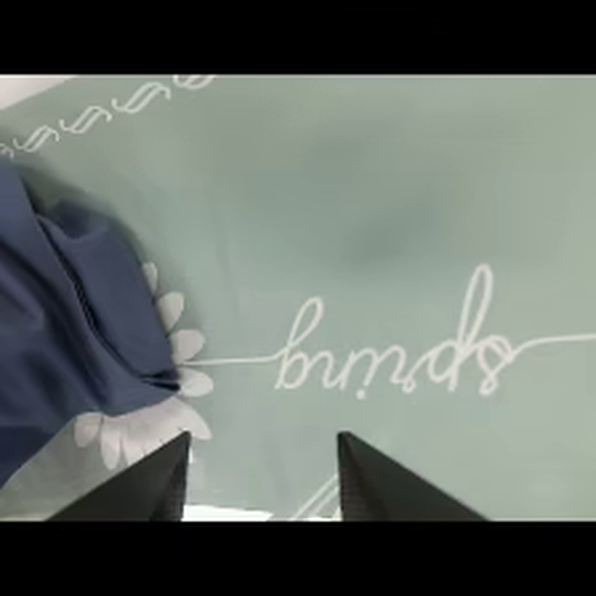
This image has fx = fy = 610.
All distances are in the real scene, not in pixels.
**Question:** how far away is pixel x=520, y=150 from pixel x=427, y=405
A rough figure will do.
**Answer:** About 10cm apart.

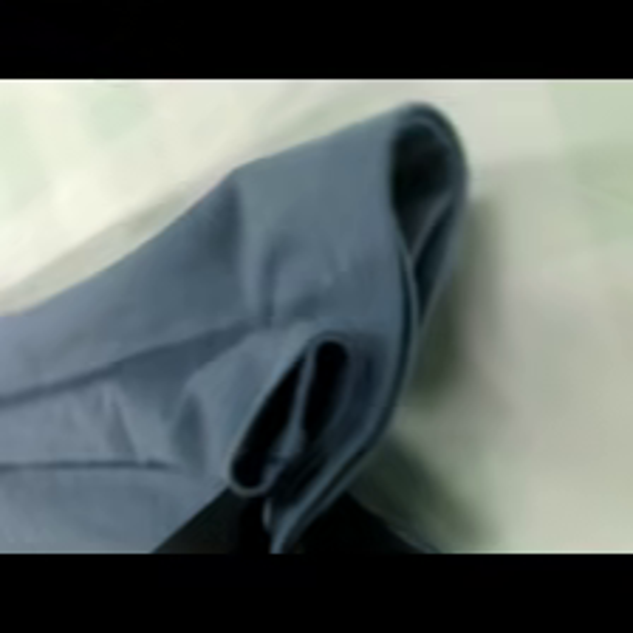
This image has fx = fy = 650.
**Question:** how far away is pixel x=196, y=196 from pixel x=213, y=97
A rough figure will do.
**Answer:** About 3cm apart.

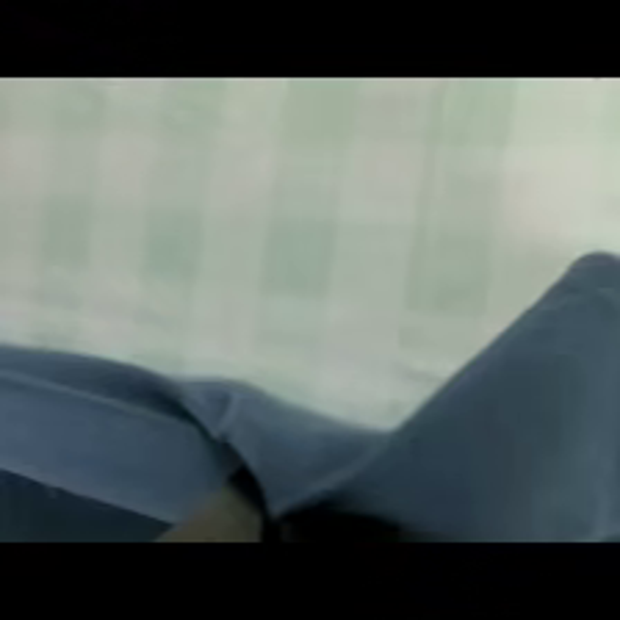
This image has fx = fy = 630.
**Question:** how far away is pixel x=549, y=327 from pixel x=23, y=358
A rough figure will do.
**Answer:** About 30cm apart.

